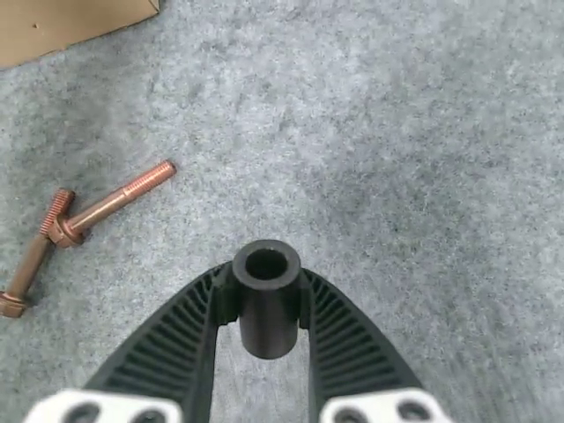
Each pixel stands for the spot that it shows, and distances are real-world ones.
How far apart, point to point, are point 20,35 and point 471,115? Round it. 26 centimetres.
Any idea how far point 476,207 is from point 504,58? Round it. 8 centimetres.
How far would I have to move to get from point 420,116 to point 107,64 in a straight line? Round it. 19 centimetres.
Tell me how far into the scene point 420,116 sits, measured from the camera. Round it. 21 centimetres.
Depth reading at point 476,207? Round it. 20 centimetres.
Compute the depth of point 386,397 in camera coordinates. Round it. 8 centimetres.
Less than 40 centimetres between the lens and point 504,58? Yep.
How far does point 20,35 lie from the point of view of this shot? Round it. 23 centimetres.
